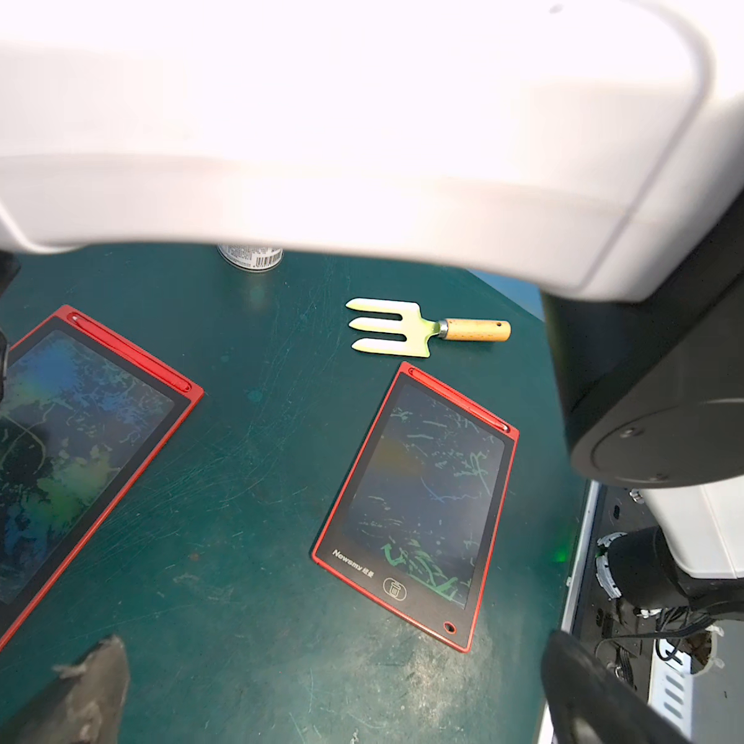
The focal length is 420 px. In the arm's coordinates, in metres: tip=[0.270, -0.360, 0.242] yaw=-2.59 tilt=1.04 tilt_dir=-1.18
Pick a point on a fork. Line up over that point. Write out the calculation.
Fork: pixel (410, 327)
Where the gripper would land: (245, 665)
Error right in the image ≈ 0.147 m
Error up in the image ≈ 0.302 m
Image right, in the arm's axes = (cos(yaw), sin(yaw)) = (cos(-2.59), sin(-2.59)) = (-0.852, -0.524)
Image up, in the arm's axes = (-sin(yaw), cos(yaw)) = (0.524, -0.852)
Move = error right × image right + error up × image up = 0.147 × (-0.852, -0.524) + 0.302 × (0.524, -0.852) = (0.033, -0.334) m
Target = tip + move = (0.270, -0.360) + (0.033, -0.334) = (0.303, -0.694) m
Length of the move = √(0.033² + (-0.334)²) = 0.336 m
Lined up before the move (within 0.02 m)? 0.336 ≥ 0.02, so no
